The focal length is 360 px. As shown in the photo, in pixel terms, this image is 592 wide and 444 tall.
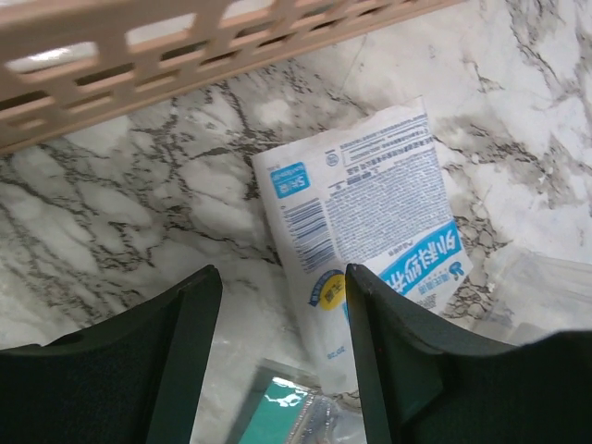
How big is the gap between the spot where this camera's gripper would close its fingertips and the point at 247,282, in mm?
19

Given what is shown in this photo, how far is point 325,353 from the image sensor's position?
0.177 m

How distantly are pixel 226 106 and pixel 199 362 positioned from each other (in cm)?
9.6

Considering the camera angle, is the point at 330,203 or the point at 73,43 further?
the point at 330,203

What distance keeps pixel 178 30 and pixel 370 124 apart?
10.8 centimetres

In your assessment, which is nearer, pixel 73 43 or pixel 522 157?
pixel 73 43

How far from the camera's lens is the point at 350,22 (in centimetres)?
13.9

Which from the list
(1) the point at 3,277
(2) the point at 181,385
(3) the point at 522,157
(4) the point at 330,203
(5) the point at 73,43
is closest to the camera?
(5) the point at 73,43

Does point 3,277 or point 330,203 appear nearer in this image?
point 3,277

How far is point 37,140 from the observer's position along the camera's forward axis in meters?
0.118

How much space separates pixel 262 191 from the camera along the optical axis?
155 mm

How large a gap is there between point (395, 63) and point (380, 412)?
0.152 meters

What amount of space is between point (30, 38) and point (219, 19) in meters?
0.038

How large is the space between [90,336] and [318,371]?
125 mm

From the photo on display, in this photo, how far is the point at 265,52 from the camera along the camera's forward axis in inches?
5.13

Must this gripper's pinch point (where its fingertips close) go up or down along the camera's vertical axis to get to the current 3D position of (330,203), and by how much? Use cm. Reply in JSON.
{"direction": "up", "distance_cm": 2.9}

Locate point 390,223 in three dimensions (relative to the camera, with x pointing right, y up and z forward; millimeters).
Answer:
(43, 2, 169)

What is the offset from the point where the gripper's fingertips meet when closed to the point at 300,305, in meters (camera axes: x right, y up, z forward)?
(0.008, -0.018, 0.019)

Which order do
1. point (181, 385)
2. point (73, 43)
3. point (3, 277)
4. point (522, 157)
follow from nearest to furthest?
point (73, 43) → point (181, 385) → point (3, 277) → point (522, 157)

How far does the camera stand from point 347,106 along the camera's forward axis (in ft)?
0.545

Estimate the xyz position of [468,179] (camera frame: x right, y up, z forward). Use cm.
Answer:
(9.4, 2.6, 20.1)

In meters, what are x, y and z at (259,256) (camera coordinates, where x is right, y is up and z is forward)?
(-0.018, -0.013, 0.159)

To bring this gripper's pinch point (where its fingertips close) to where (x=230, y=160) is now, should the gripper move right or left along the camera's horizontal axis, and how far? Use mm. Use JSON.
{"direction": "left", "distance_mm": 21}

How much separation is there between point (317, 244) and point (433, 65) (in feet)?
0.357

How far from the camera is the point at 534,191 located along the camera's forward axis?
0.224 meters

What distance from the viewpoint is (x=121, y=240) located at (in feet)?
0.449

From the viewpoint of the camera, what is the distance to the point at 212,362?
0.515 feet
